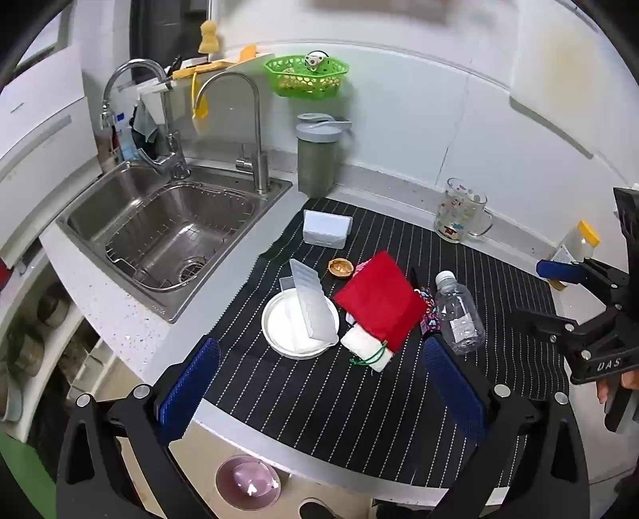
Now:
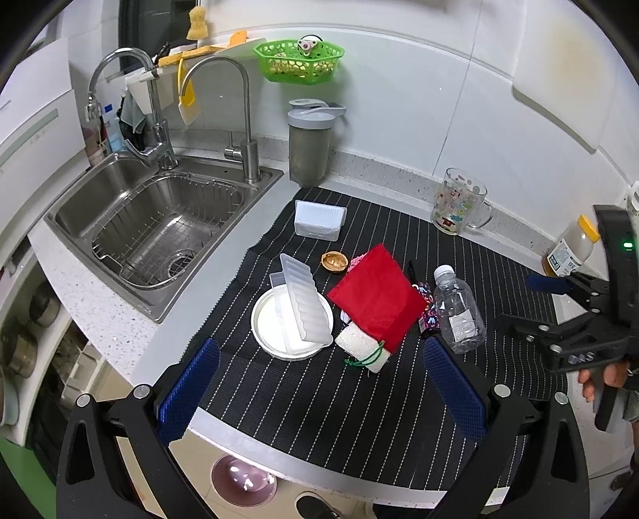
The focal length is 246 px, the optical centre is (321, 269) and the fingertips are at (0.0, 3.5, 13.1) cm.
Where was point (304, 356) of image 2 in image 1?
[311, 355]
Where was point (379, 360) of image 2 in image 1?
[382, 359]
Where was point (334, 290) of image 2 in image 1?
[340, 293]
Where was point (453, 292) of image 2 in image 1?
[453, 296]
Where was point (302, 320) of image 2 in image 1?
[310, 321]
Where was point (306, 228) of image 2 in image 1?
[314, 237]
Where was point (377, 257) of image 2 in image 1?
[381, 263]
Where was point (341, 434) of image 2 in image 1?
[345, 430]
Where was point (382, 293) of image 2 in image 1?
[385, 297]
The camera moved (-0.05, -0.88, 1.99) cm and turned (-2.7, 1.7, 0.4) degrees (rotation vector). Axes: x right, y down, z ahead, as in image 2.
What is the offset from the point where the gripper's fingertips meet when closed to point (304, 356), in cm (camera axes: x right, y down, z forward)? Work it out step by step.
Same point in image 1: (311, 355)
Lens distortion: small
With the camera's turn undone = (311, 355) rotated by (2.7, -1.7, -0.4) degrees = (304, 342)
Disparity in y = 342 - 356 = -14 px
Pixels from centre = 342 - 269 = 73 px
Depth = (focal length × move down - pixels from centre × move ahead) / disparity = (246 × (-0.88) - 73 × 1.99) / (-14) = (-216.48 - 145.27) / (-14) = -361.75 / (-14) = 25.8 cm
Right of the camera ≈ -1.9 cm
Down from the camera ≈ 9.5 cm
Offset = (right, down, depth) - fingertips = (-1.9, 9.5, 25.8) - (0.0, 3.5, 13.1) = (-1.9, 6.0, 12.7) cm
Between the fingers? no
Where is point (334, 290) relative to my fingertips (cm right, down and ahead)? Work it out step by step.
Same point in image 1: (340, 293)
Lens distortion: small
With the camera's turn undone = (340, 293) rotated by (2.7, -1.7, -0.4) degrees = (333, 281)
Disparity in y = 281 - 290 = -9 px, too small to triangulate
Depth by eye ≈ 27.6 cm
Right of the camera = (x - centre x) × depth / focal length = (334 - 321) × 27.6 / 246 = 1.5 cm
Down from the camera = (y - centre y) × depth / focal length = (290 - 269) × 27.6 / 246 = 2.4 cm
Offset = (right, down, depth) - fingertips = (1.5, 2.4, 27.6) - (0.0, 3.5, 13.1) = (1.5, -1.1, 14.5) cm
Between the fingers? no
